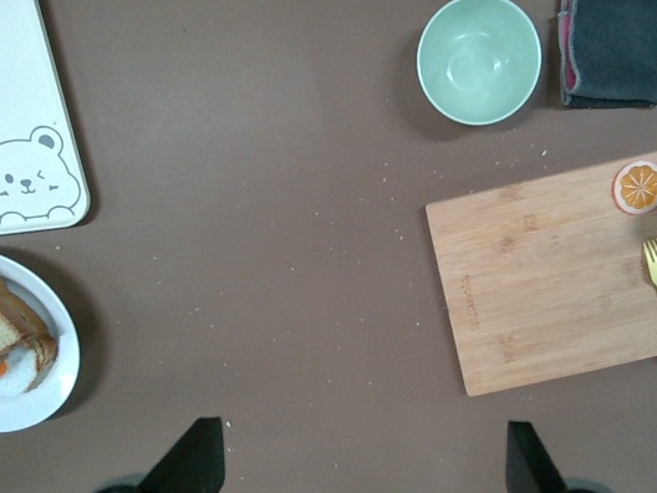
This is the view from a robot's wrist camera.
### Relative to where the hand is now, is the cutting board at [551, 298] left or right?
right

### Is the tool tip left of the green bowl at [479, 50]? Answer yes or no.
yes

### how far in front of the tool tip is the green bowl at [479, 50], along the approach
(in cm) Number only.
35.9

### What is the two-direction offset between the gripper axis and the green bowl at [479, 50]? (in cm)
9.5 right, 23.3 up

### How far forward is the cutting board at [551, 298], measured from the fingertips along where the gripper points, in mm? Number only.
387

